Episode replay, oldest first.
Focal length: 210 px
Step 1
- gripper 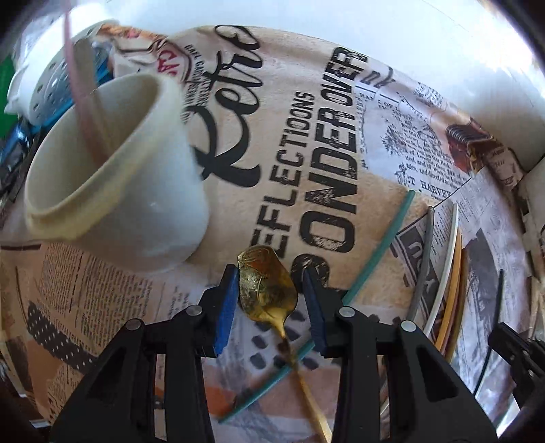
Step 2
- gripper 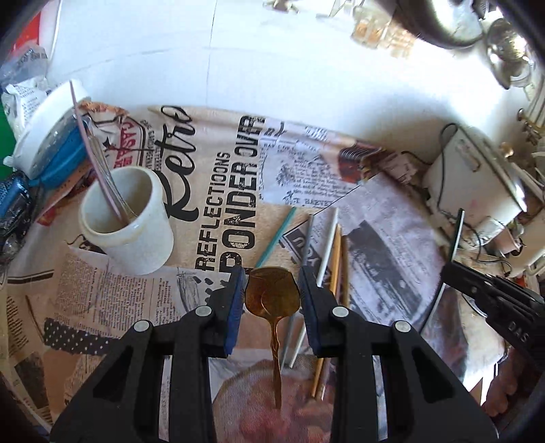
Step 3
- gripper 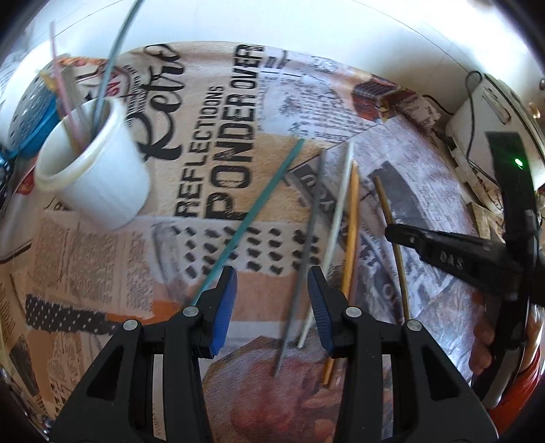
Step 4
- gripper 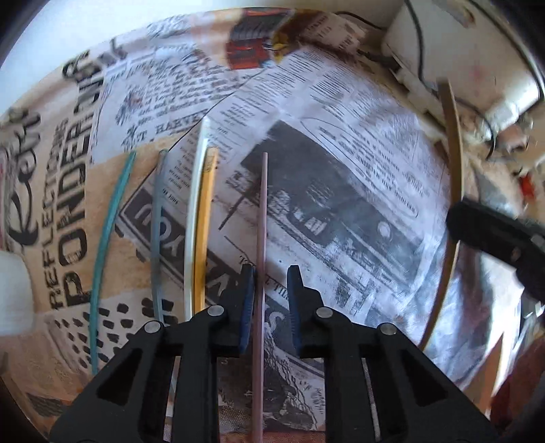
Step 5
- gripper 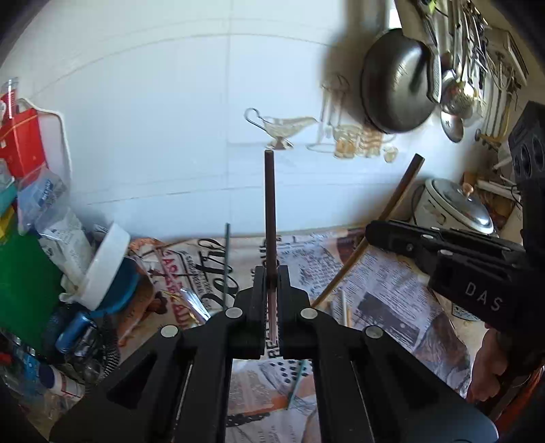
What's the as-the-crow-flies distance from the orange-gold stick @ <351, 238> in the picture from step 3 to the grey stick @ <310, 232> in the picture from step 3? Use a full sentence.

Between the orange-gold stick @ <351, 238> in the picture from step 3 and the grey stick @ <310, 232> in the picture from step 3, the distance is 0.041 m.

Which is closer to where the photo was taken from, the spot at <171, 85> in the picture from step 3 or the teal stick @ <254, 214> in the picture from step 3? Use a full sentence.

In the depth comparison of the spot at <171, 85> in the picture from step 3 and the teal stick @ <254, 214> in the picture from step 3, the closer one is the teal stick @ <254, 214> in the picture from step 3.

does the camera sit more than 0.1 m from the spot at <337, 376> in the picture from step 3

yes

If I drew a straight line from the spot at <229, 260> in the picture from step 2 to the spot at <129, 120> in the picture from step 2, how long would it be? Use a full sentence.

The distance from the spot at <229, 260> in the picture from step 2 to the spot at <129, 120> in the picture from step 2 is 0.325 m.

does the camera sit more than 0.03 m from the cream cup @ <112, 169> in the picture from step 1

yes

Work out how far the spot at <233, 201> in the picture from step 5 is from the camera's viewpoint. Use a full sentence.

The estimated depth of the spot at <233, 201> in the picture from step 5 from the camera is 0.428 m.

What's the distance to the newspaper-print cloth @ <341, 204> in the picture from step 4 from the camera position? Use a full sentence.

Along the camera's viewing axis, the newspaper-print cloth @ <341, 204> in the picture from step 4 is 0.149 m out.

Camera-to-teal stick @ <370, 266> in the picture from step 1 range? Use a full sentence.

The camera is separated from the teal stick @ <370, 266> in the picture from step 1 by 0.133 m.

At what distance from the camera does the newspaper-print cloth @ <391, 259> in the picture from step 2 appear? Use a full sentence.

The camera is separated from the newspaper-print cloth @ <391, 259> in the picture from step 2 by 0.289 m.

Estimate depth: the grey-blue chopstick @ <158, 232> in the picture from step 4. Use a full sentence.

The depth of the grey-blue chopstick @ <158, 232> in the picture from step 4 is 0.123 m.

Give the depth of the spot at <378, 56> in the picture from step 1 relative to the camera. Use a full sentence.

Measured from the camera, the spot at <378, 56> in the picture from step 1 is 0.185 m away.

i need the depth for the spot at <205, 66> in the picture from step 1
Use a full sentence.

The camera sees the spot at <205, 66> in the picture from step 1 at a depth of 0.227 m.

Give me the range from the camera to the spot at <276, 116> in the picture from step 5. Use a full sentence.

Measured from the camera, the spot at <276, 116> in the picture from step 5 is 0.339 m away.

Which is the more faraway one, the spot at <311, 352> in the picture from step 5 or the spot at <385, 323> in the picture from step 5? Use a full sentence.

Of the two, the spot at <311, 352> in the picture from step 5 and the spot at <385, 323> in the picture from step 5, the farther is the spot at <385, 323> in the picture from step 5.

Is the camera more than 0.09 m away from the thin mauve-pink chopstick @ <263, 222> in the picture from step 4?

yes

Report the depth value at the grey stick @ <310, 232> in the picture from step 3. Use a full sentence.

The camera is separated from the grey stick @ <310, 232> in the picture from step 3 by 0.189 m.

